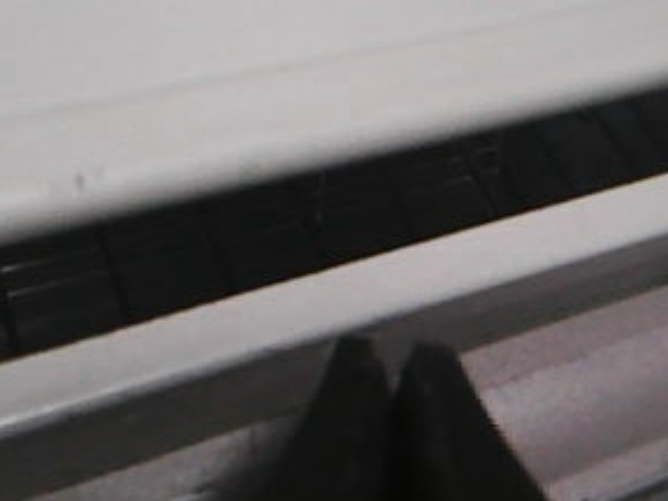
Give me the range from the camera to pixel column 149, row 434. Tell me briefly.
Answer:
Pixel column 149, row 434 lies at roughly 11.9cm from the camera.
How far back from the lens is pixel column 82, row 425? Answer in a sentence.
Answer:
As far as I can tell, pixel column 82, row 425 is 11.3cm from the camera.
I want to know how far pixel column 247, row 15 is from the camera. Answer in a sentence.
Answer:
In this image, the depth of pixel column 247, row 15 is roughly 12.9cm.
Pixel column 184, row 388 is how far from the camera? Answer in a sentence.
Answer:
As far as I can tell, pixel column 184, row 388 is 11.5cm from the camera.
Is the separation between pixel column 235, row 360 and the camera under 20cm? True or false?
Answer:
true
